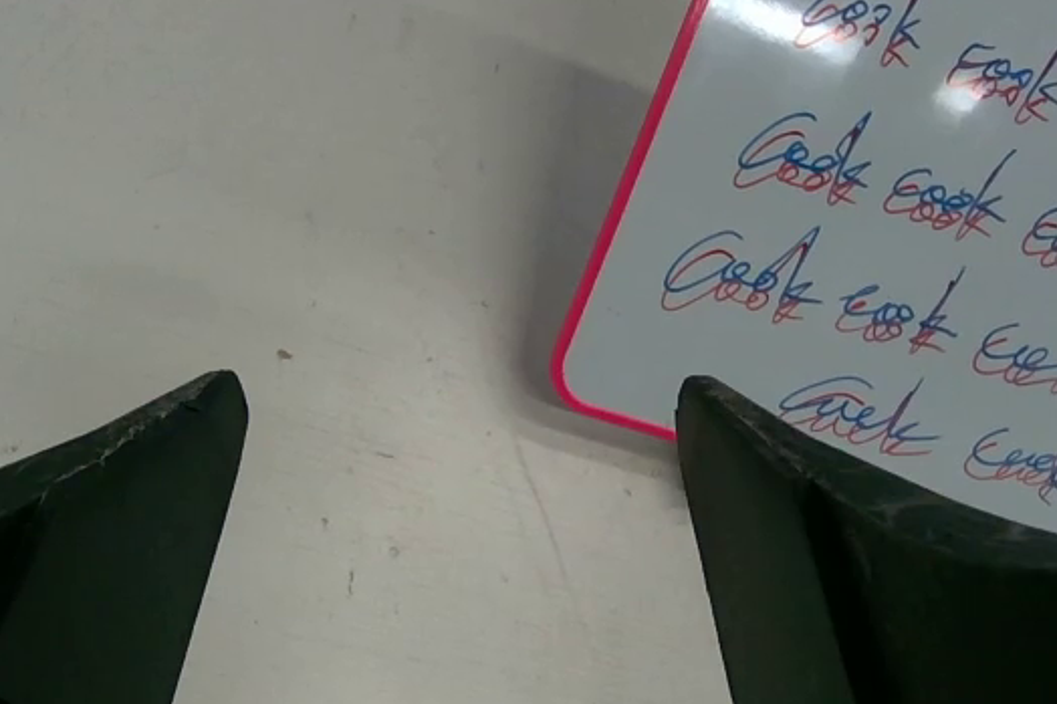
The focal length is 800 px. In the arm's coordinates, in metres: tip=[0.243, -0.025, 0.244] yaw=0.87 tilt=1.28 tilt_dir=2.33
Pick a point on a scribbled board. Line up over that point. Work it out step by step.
Scribbled board: pixel (874, 224)
Going straight down, the gripper lands at: (303, 519)
Gap right in the image ≈ 0.245 m
Gap up in the image ≈ 0.133 m
Image right, in the arm's axes = (cos(yaw), sin(yaw)) = (cos(0.87), sin(0.87)) = (0.645, 0.764)
Image up, in the arm's axes = (-sin(yaw), cos(yaw)) = (-0.764, 0.645)
Move = gap right × image right + gap up × image up = 0.245 × (0.645, 0.764) + 0.133 × (-0.764, 0.645) = (0.056, 0.273) m
Target = tip + move = (0.243, -0.025) + (0.056, 0.273) = (0.299, 0.248) m
Distance to move = √(0.056² + 0.273²) = 0.279 m
Lined up already (within 0.02 m)? 0.279 ≥ 0.02, so no
